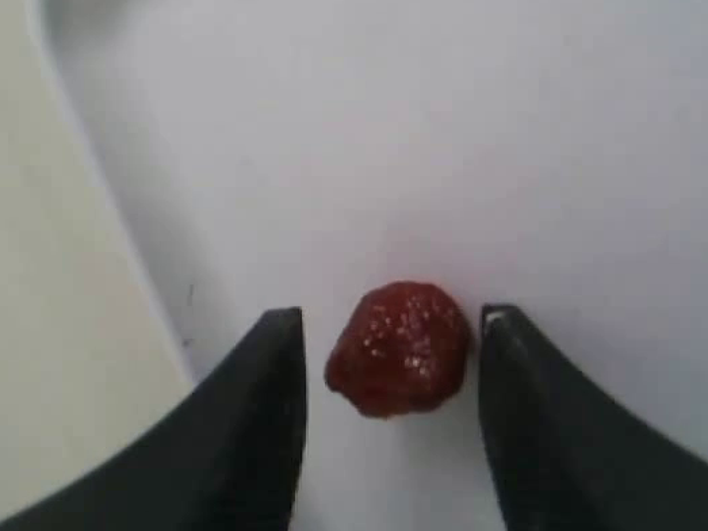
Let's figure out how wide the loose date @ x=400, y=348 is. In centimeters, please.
2.5 centimeters or so.
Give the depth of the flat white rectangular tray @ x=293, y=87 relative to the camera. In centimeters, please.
13.0 centimeters.
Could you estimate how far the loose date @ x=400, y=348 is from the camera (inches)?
Looks like 4.8 inches.
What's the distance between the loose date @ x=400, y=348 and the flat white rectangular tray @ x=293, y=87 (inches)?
Estimated: 2.1 inches.
